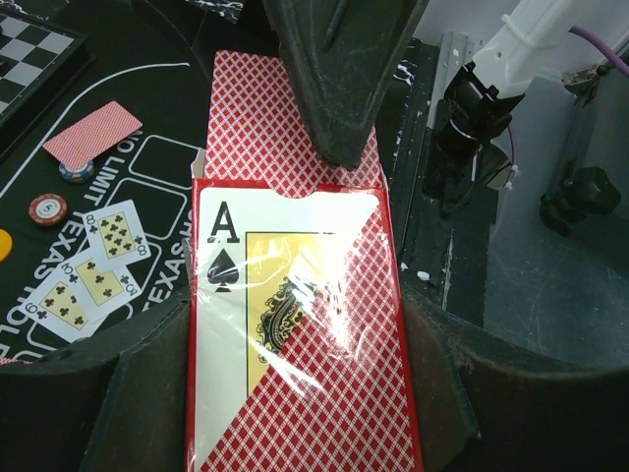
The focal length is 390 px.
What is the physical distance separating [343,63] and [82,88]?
597mm

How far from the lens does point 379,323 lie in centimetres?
11.5

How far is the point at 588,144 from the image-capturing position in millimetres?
542

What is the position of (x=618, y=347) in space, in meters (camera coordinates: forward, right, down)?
(0.500, 0.410, 0.143)

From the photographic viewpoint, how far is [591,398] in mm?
42

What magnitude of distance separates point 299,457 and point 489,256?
509mm

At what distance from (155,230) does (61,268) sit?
0.114m

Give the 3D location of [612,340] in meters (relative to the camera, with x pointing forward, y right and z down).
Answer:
(0.504, 0.405, 0.135)

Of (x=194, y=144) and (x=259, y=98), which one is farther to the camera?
(x=194, y=144)

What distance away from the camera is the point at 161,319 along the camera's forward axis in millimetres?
97

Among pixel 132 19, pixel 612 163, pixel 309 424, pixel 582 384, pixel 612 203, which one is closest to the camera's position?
pixel 582 384

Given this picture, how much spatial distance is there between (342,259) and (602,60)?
86.4 centimetres

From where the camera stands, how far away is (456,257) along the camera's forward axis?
1.734 ft

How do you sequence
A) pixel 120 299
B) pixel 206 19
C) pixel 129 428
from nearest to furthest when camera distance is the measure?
pixel 129 428
pixel 206 19
pixel 120 299

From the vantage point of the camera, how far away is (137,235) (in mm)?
480

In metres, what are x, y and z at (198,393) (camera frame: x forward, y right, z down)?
(0.101, -0.029, 0.041)

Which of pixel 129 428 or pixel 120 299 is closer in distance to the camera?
pixel 129 428

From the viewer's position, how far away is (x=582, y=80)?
0.711 metres

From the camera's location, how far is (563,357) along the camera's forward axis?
1.590 feet

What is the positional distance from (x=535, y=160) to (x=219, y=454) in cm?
68.9

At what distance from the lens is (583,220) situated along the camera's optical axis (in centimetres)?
52.5

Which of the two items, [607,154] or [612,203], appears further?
[607,154]

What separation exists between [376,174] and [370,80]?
0.031 meters
